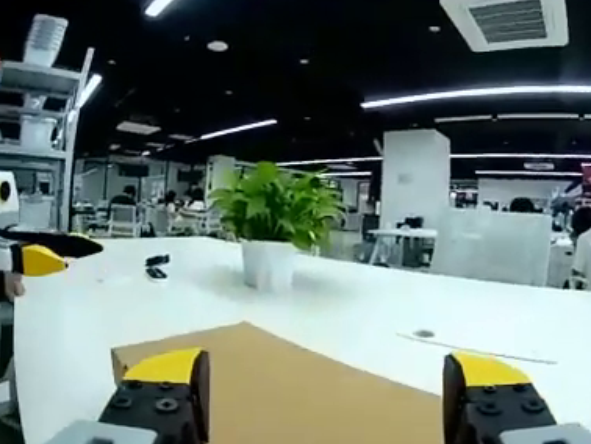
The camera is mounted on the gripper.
From where the picture was taken, pixel (138, 321) is about 53.6 cm away.
Comparing pixel (74, 125) and pixel (263, 36), the smaller distance from the camera belongs to pixel (74, 125).
Pixel (265, 441) appears at a camera distance of 15.0 cm.
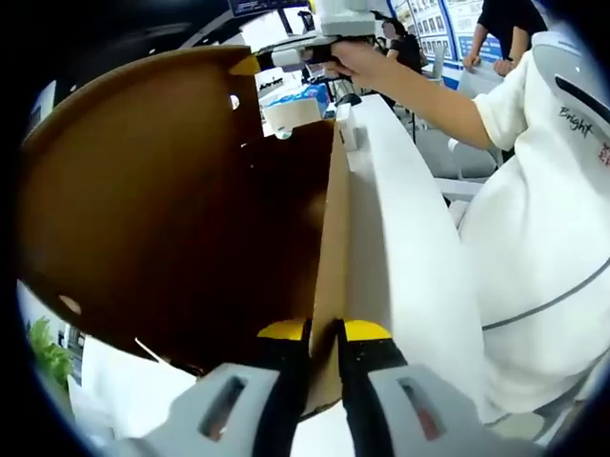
From where the picture was taken, pixel (309, 232) is about 21.9 cm away.
Comparing pixel (408, 78) and pixel (464, 361), the smaller distance from the camera belongs to pixel (464, 361).
Pixel (328, 71) appears at a camera distance of 20.7 cm.
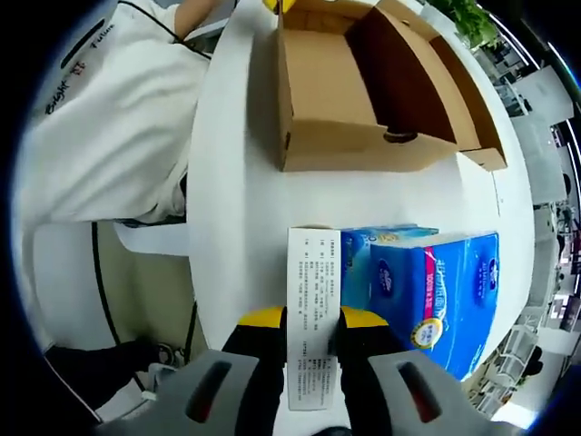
From where the picture was taken, pixel (422, 207) is about 21.6 cm away.
Comparing pixel (284, 249) and pixel (428, 215), the smaller distance from the camera belongs to pixel (284, 249).
Pixel (368, 232) appears at a camera distance of 16.1 cm.
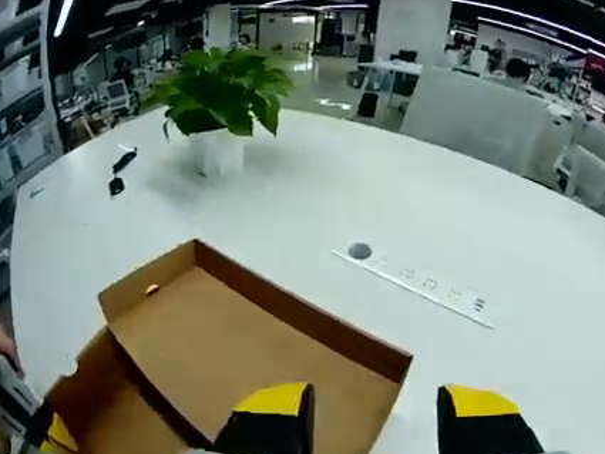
From where the picture was taken, pixel (256, 16) is about 557.2 cm away.
Comparing pixel (190, 299) and pixel (192, 110), the smaller distance from the camera belongs to pixel (190, 299).
Pixel (138, 197) appears at a camera distance of 69.8 cm.
